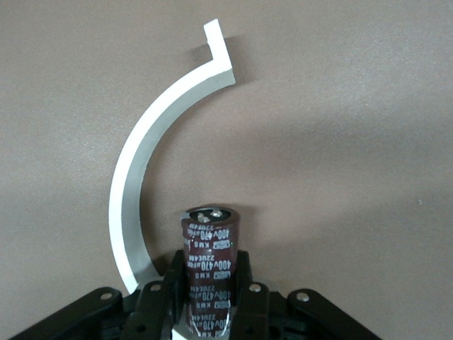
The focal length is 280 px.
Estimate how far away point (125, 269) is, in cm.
13.9
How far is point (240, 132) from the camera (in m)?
0.153
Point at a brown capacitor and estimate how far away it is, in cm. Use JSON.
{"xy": [209, 226], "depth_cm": 12.6}
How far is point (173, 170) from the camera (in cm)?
15.7
